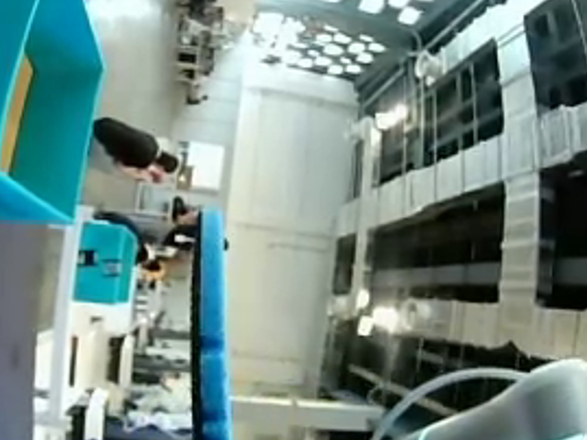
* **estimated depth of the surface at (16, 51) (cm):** 37.1
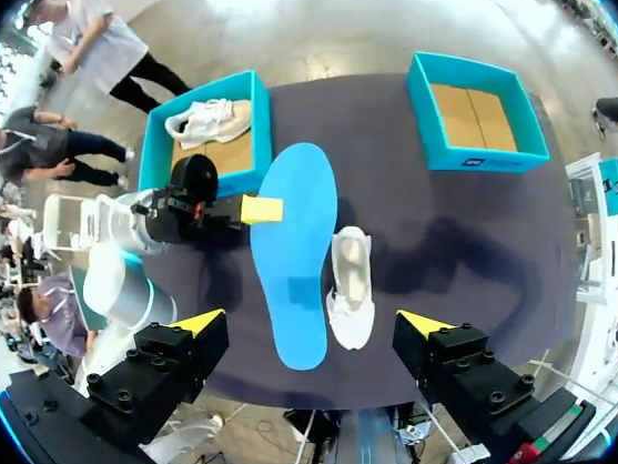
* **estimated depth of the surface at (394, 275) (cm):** 53.9
